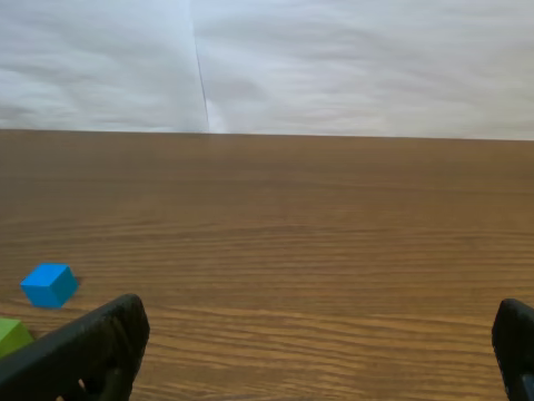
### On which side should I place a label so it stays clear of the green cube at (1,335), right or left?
right

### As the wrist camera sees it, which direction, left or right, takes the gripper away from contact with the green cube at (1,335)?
right

